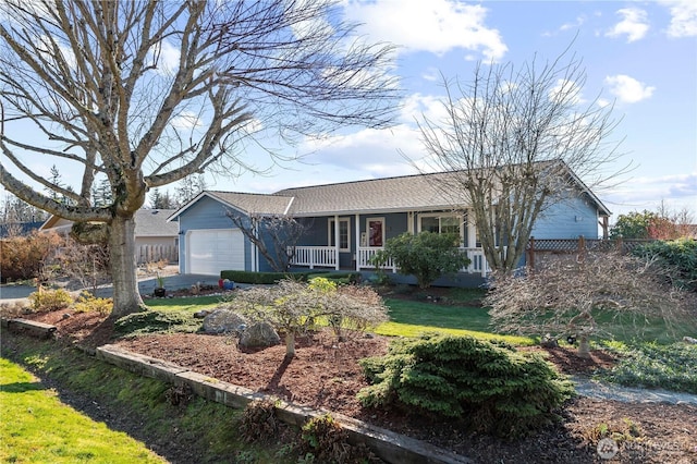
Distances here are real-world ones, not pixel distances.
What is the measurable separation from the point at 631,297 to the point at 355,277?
37.2 ft

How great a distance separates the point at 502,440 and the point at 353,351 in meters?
2.69

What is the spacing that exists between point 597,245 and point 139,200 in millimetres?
11821

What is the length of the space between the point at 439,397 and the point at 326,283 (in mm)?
3406

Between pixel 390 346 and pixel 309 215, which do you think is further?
pixel 309 215

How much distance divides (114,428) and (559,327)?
16.6 feet

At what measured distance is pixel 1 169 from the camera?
723 cm

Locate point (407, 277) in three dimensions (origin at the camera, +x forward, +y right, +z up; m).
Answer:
(16.25, 2.12, -1.61)

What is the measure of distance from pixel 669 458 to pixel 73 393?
6.54 metres

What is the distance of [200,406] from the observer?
15.7 ft

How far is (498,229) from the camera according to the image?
39.4 ft

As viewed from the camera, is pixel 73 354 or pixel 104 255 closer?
pixel 73 354

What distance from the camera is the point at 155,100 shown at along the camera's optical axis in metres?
9.74

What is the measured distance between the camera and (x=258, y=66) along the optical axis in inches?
257

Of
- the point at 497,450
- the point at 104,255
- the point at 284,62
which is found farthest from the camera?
the point at 104,255

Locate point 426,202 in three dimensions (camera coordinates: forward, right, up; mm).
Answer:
(16078, 2747, 1056)

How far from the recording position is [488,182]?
11.7 meters

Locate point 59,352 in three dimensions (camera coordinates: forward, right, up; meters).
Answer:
(7.62, -4.84, -2.01)

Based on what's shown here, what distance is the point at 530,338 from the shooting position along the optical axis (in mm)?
7191

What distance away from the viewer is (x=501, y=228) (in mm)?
11859

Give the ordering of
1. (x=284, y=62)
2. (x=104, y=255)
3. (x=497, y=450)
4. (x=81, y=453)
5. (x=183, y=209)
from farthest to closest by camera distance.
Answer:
(x=183, y=209) → (x=104, y=255) → (x=284, y=62) → (x=81, y=453) → (x=497, y=450)

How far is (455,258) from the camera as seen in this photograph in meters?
13.3

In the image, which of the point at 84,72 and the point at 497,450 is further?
the point at 84,72
